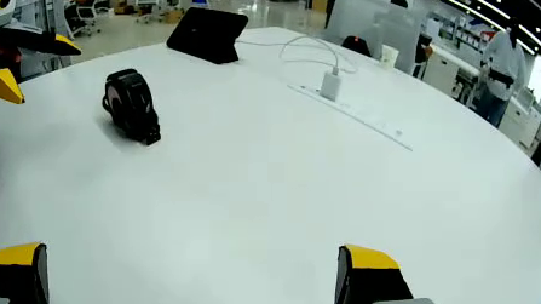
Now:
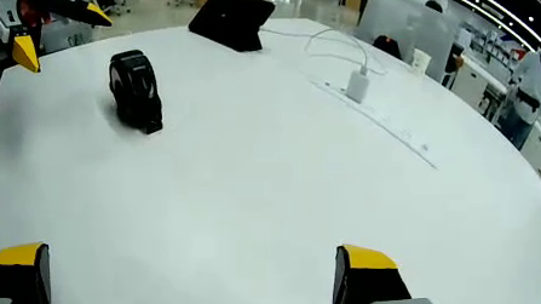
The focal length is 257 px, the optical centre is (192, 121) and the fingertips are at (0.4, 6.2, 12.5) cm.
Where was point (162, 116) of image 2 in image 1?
[159, 128]
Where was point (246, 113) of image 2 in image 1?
[233, 119]
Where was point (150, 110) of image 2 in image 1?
[147, 124]
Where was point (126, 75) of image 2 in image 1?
[125, 92]
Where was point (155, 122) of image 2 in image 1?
[153, 134]
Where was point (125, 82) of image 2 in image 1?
[123, 99]
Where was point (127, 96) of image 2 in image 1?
[126, 111]
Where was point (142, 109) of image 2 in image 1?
[139, 123]
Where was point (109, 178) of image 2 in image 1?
[108, 191]
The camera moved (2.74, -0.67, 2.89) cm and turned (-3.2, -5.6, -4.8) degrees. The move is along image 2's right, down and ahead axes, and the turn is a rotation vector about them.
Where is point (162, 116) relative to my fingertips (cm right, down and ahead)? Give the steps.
In image 1: (159, 128)
Lens distortion: small
With the camera's turn undone = (159, 128) rotated by (3.2, 5.6, 4.8) degrees = (184, 112)
Shift in x = 184 − 162 = 22 px
Pixels from centre = 184 − 192 = -8 px
Depth = (focal length × move right − pixels from centre × move ahead) ÷ shift = (257 × 2.74 − (-8) × 2.89) ÷ 22 = (704.18 − (-23.12)) ÷ 22 = 727.3 ÷ 22 = 33.1 cm
Right of the camera ≈ -4.0 cm
Down from the camera ≈ -0.7 cm
From the fingertips = (right, down, depth) − fingertips = (-4.0, -0.7, 33.1) − (0.4, 6.2, 12.5) = (-4.4, -6.9, 20.6) cm
Between the fingers? no
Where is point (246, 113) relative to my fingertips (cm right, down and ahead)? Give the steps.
In image 1: (233, 119)
Lens distortion: small
With the camera's turn undone = (233, 119) rotated by (3.2, 5.6, 4.8) degrees = (260, 109)
Shift in x = 260 − 246 = 14 px
Pixels from centre = 260 − 192 = 68 px
Depth = (focal length × move right − pixels from centre × move ahead) ÷ shift = (257 × 2.74 − 68 × 2.89) ÷ 14 = (704.18 − 196.52) ÷ 14 = 507.66 ÷ 14 = 36.3 cm
Right of the camera = (x − centre x) × depth ÷ focal length = (246 − 192) × 36.3 ÷ 257 = 7.6 cm
Down from the camera = (y − centre y) × depth ÷ focal length = (113 − 121) × 36.3 ÷ 257 = -1.1 cm
From the fingertips = (right, down, depth) − fingertips = (7.6, -1.1, 36.3) − (0.4, 6.2, 12.5) = (7.2, -7.3, 23.8) cm
Between the fingers? no
